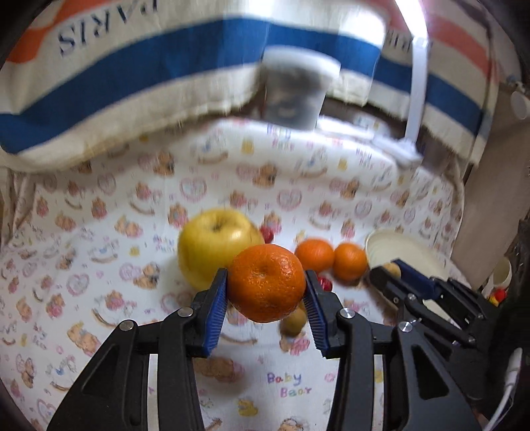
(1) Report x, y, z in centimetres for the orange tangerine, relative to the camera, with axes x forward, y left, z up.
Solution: 9.6, -0.2, -3.0
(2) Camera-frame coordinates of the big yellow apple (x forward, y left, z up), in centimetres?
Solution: 16.2, 4.1, -2.1
